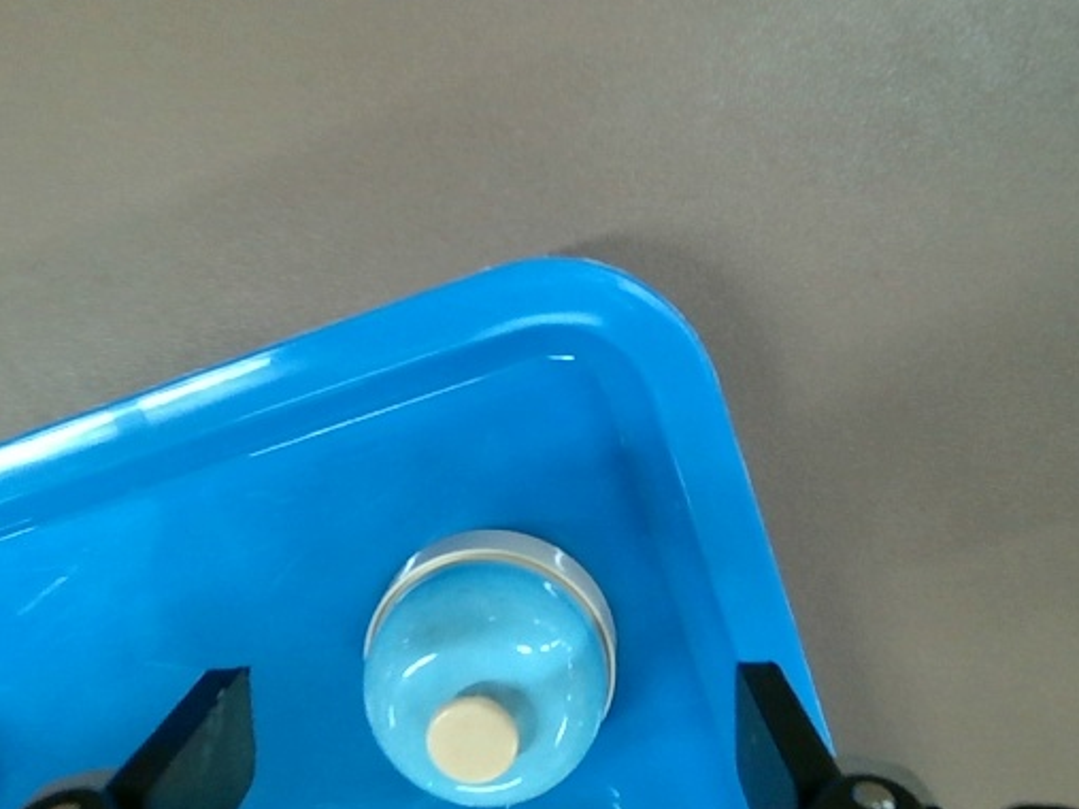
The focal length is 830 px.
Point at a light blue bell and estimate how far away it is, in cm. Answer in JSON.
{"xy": [492, 667], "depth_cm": 18.1}
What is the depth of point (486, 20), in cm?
19.5
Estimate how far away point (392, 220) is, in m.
0.20
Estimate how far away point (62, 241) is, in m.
0.21
